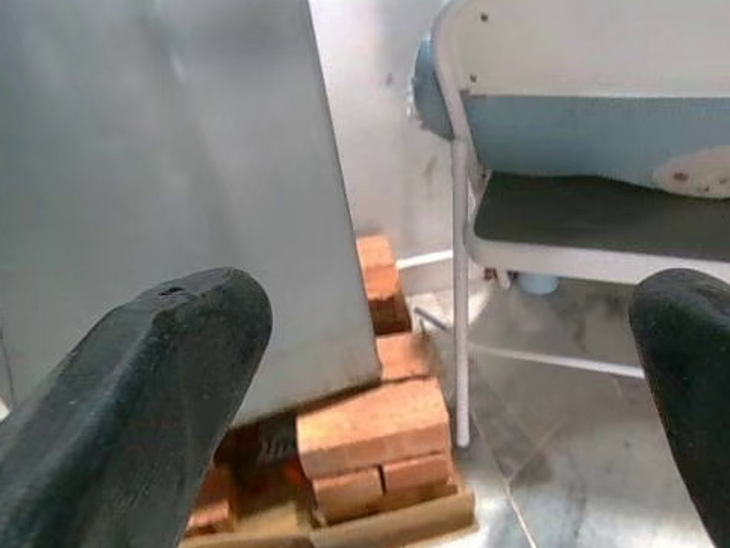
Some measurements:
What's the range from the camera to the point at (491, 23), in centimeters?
The depth is 57.7 centimeters.
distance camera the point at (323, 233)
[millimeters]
About 688 millimeters from the camera.
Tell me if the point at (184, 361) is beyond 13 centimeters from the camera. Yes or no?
No.
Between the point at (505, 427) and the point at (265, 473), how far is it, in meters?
~0.382 meters
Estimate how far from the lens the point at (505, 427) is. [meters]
Its depth is about 0.957 meters.
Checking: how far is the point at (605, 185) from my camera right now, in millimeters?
About 770 millimeters from the camera.
